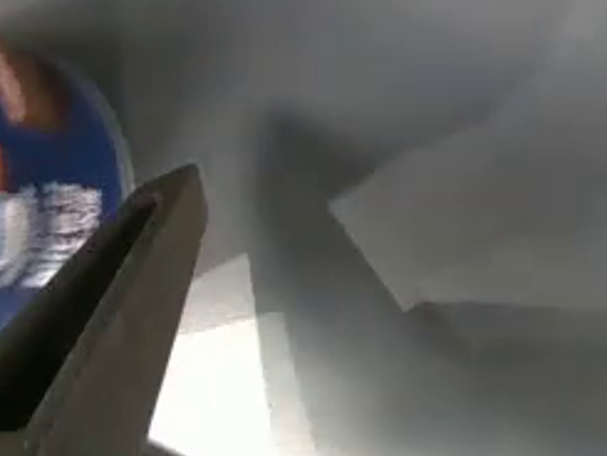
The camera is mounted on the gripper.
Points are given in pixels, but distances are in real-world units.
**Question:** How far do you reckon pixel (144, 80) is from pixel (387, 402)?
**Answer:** About 2.9 in.

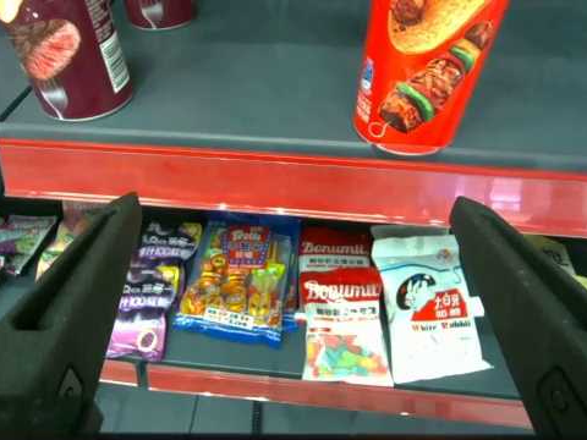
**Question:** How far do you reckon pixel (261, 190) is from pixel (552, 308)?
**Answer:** About 7.4 in.

